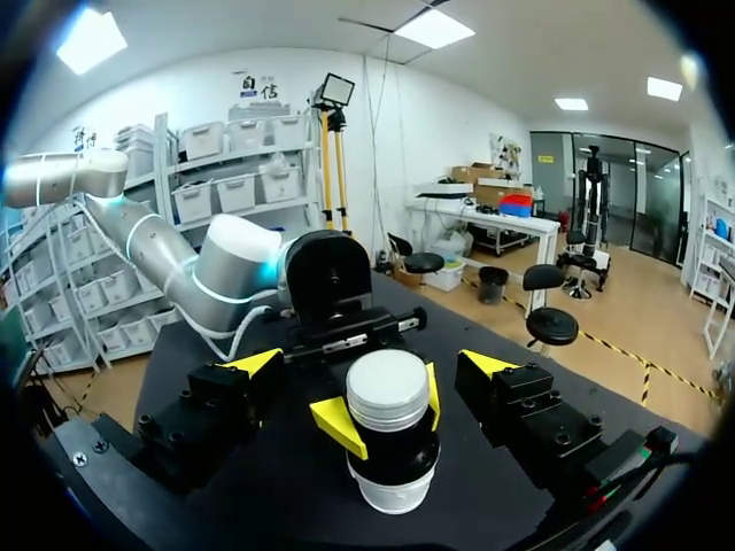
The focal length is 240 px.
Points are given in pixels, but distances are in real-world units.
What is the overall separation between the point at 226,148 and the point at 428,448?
2.07 m

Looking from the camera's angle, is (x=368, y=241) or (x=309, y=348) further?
(x=368, y=241)

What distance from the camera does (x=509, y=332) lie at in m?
1.51

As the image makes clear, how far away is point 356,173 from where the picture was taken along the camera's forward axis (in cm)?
230.9

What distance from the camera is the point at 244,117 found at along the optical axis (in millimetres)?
1593

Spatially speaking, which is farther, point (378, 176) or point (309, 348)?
point (378, 176)

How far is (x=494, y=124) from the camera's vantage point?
127.05 inches

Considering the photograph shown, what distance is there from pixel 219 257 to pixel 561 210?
5.89m

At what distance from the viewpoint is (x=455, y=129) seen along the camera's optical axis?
2808mm

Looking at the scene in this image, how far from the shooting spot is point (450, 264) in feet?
7.37

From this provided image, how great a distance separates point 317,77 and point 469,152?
2347 mm

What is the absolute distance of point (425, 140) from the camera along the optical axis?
261.3cm

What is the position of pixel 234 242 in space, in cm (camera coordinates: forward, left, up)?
(26.4, 17.1, 3.6)

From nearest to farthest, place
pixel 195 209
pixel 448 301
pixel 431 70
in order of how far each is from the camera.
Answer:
pixel 195 209, pixel 448 301, pixel 431 70

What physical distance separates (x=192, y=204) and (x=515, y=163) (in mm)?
4997

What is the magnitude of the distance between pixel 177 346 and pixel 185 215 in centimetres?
122.7

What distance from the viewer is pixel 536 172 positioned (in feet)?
13.95

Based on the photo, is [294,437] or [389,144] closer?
[294,437]

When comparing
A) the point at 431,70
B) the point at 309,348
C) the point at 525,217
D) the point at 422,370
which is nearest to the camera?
the point at 422,370

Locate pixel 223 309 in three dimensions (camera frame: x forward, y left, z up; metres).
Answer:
(0.271, 0.196, -0.049)

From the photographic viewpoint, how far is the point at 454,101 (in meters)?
2.67

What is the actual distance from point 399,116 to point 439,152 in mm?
740

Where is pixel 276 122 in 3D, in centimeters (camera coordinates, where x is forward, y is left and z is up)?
(139.1, 69.1, 106.7)
